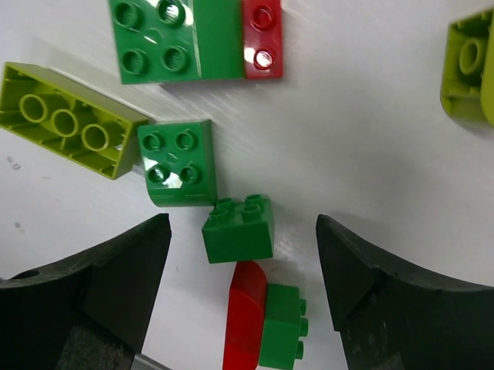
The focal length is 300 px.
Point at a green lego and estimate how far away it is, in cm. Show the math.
Position in the image: (47, 108)
Opposite edges: (52, 151), (83, 86)
Size in the image = √((83 - 52)² + (151 - 86)²) = 72 px
Actual size ≈ 3.5 cm
Distance from the camera = focal length · actual size / size in the image = 300 · 3.5 / 72 = 14.6 cm
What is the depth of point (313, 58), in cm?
14.3
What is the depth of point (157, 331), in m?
0.203
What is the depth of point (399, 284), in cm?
6.7
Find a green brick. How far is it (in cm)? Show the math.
Position in the image: (175, 149)
Opposite edges: (173, 123), (181, 205)
Size in the image = √((181 - 173)² + (205 - 123)²) = 82 px
Actual size ≈ 4.2 cm
Distance from the camera = focal length · actual size / size in the image = 300 · 4.2 / 82 = 15.4 cm
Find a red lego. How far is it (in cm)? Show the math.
Position in the image: (249, 281)
Opposite edges: (227, 314), (264, 317)
Size in the image = √((264 - 227)² + (317 - 314)²) = 37 px
Actual size ≈ 1.9 cm
Distance from the camera = focal length · actual size / size in the image = 300 · 1.9 / 37 = 15.4 cm
